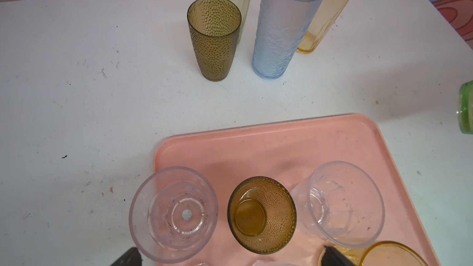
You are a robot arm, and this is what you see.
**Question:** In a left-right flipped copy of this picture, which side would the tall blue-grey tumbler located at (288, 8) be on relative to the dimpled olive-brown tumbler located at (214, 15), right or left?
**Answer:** left

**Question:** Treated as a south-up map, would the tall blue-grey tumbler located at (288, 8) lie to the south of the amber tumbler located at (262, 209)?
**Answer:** yes

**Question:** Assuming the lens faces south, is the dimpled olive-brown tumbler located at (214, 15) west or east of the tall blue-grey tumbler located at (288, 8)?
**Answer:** east

